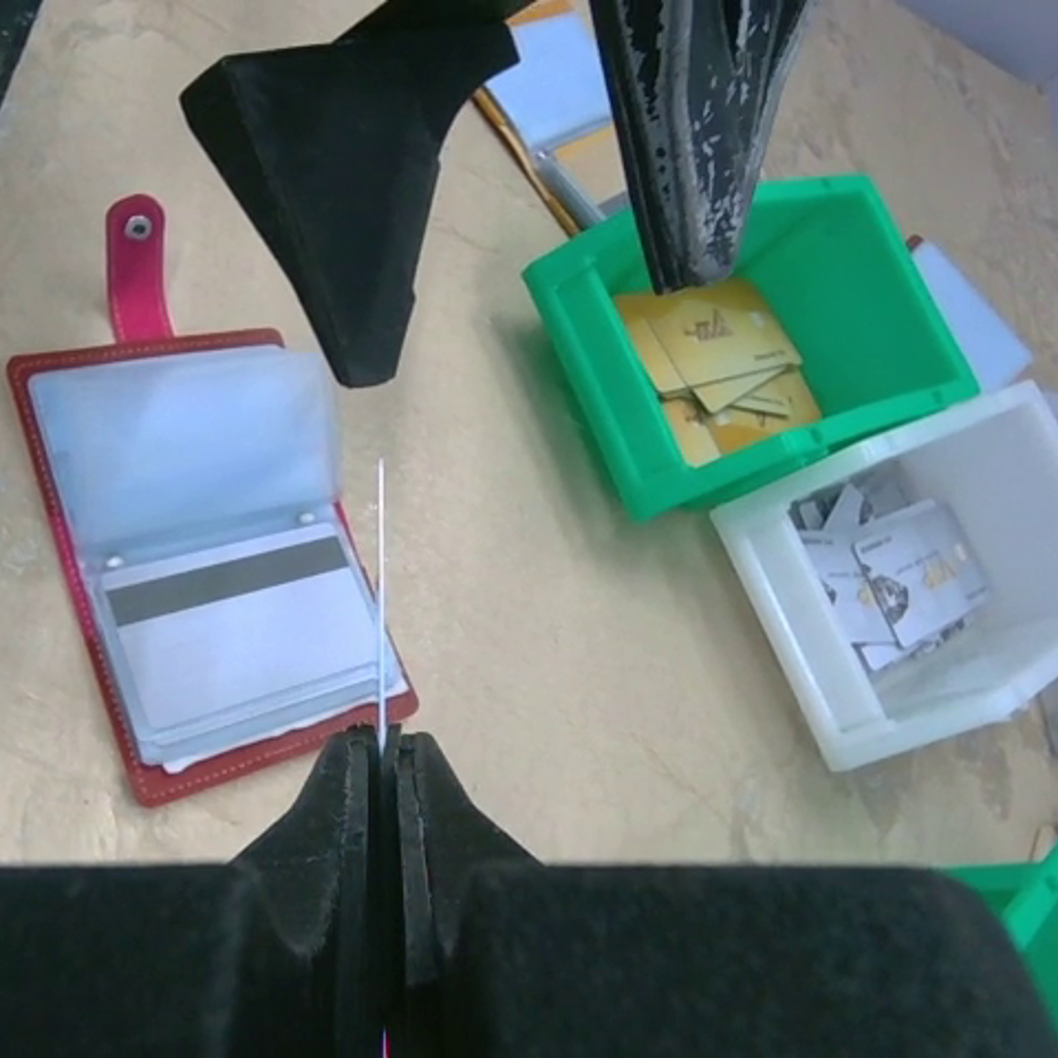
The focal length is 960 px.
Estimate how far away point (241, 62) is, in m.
0.21
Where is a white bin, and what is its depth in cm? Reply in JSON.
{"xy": [981, 457], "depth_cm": 47.5}
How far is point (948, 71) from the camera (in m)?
0.71
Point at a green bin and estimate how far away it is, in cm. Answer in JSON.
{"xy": [825, 258], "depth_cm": 47.4}
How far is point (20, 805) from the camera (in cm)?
28.7
